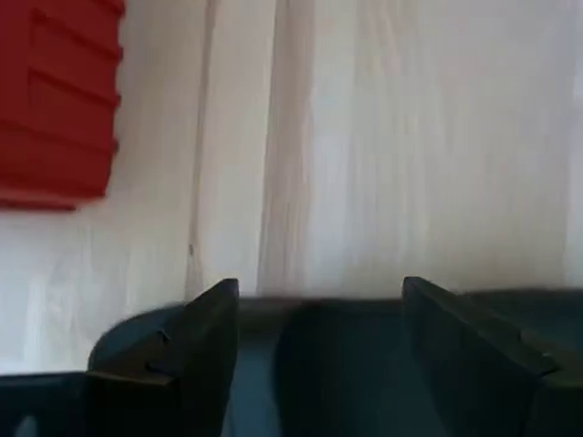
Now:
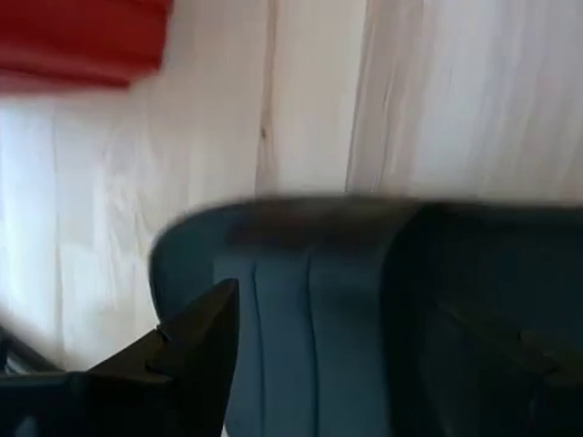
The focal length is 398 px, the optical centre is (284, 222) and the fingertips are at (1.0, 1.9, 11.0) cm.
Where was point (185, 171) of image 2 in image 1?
[123, 281]
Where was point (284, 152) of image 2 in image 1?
[208, 265]
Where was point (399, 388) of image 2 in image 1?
out of view
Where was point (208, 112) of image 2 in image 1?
[145, 232]
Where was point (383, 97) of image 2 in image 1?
[281, 225]
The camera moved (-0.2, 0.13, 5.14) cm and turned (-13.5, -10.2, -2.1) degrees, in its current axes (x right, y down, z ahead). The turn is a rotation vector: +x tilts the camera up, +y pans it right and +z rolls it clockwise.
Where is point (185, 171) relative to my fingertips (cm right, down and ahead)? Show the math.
In image 1: (123, 281)
Lens distortion: small
Corrected for the turn = (123, 281) rotated by (13.5, 10.2, 2.1) degrees = (201, 182)
Parallax in x = 201 - 185 = 16 px
Pixels from centre = 201 - 284 = -83 px
Depth = (focal length * move right - pixels from centre * move ahead) / parallax = (398 * (-0.2) - (-83) * 5.14) / 16 = (-79.6 - (-426.62)) / 16 = 347.02 / 16 = 21.7 cm
Right of the camera = (x - centre x) * depth / focal length = (185 - 284) * 21.7 / 398 = -5.4 cm
Down from the camera = (y - centre y) * depth / focal length = (171 - 222) * 21.7 / 398 = -2.8 cm
Offset = (right, down, depth) - fingertips = (-5.4, -2.8, 21.7) - (1.0, 1.9, 11.0) = (-6.4, -4.7, 10.7) cm
Would closing now pinch that exact spot? no
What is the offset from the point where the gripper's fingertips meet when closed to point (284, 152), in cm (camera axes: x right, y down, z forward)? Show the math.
In image 1: (208, 265)
Lens distortion: small
Corrected for the turn = (208, 265) rotated by (13.5, 10.2, 2.1) degrees = (280, 169)
Parallax in y = 169 - 152 = 17 px
Pixels from centre = 169 - 222 = -53 px
Depth = (focal length * move down - pixels from centre * move ahead) / parallax = (398 * 0.13 - (-53) * 5.14) / 17 = (51.74 - (-272.42)) / 17 = 324.16 / 17 = 19.1 cm
Right of the camera = (x - centre x) * depth / focal length = (284 - 284) * 19.1 / 398 = 0.0 cm
Down from the camera = (y - centre y) * depth / focal length = (152 - 222) * 19.1 / 398 = -3.4 cm
Offset = (right, down, depth) - fingertips = (0.0, -3.4, 19.1) - (1.0, 1.9, 11.0) = (-1.0, -5.3, 8.1) cm
Would closing now pinch that exact spot? no
